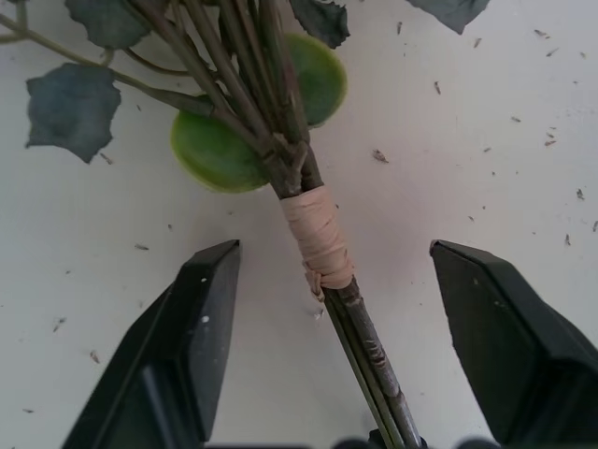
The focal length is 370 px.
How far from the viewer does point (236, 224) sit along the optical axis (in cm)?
10.6

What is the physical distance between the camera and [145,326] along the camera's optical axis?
0.07 m

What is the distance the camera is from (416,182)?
0.385 feet

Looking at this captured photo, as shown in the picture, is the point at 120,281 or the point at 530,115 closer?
the point at 120,281

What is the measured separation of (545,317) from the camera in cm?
6.5

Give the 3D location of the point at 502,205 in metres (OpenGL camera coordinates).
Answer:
(0.068, 0.007, -0.124)

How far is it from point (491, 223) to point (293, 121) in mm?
79

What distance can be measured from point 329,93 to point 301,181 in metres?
0.02

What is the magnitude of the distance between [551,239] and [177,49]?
5.21 inches

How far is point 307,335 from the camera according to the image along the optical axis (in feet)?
0.35

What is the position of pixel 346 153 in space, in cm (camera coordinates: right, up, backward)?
(1.4, 2.2, -11.2)

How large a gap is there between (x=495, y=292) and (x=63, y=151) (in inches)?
4.43

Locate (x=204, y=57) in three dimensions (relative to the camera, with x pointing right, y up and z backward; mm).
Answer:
(-24, 44, -94)

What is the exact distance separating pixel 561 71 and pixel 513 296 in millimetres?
103

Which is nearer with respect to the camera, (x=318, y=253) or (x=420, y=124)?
(x=318, y=253)

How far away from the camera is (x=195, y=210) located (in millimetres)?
106

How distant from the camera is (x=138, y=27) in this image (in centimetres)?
8.4

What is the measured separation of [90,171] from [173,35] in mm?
46

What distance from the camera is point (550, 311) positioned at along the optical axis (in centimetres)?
6.6

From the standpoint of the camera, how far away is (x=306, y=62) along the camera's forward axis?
0.302 feet
